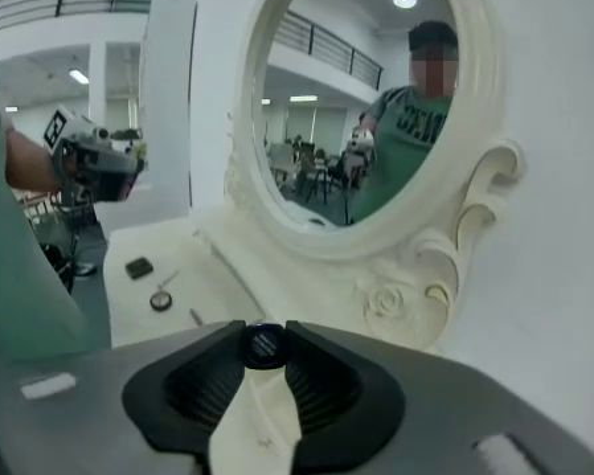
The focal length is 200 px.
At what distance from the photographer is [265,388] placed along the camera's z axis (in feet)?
0.979

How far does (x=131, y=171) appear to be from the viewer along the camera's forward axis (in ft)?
0.672

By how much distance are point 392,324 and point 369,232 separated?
0.143 metres

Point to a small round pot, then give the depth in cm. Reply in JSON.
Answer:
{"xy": [160, 298], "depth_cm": 38.0}

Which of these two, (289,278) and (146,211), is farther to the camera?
(146,211)

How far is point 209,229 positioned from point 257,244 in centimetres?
15.3

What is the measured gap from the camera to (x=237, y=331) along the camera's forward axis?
0.098 m

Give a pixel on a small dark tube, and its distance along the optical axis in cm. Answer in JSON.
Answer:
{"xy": [263, 343], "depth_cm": 10.4}

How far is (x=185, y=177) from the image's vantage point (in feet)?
3.573

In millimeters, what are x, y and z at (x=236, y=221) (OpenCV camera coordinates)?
(-189, -49, 599)

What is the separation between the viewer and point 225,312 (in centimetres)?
41.5

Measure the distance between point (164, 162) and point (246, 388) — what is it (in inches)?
46.34

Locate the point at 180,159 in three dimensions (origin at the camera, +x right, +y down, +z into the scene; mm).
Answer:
(-687, -466, 1010)

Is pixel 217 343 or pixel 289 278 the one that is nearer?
pixel 217 343

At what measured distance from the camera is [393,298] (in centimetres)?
27.3

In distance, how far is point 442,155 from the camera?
18.8cm

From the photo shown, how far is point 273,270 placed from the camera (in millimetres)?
440

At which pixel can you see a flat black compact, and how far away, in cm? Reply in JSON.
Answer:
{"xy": [140, 267], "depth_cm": 43.2}

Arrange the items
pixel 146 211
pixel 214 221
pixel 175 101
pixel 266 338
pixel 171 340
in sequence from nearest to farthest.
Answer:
pixel 171 340 < pixel 266 338 < pixel 214 221 < pixel 175 101 < pixel 146 211

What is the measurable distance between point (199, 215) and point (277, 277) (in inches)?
14.43
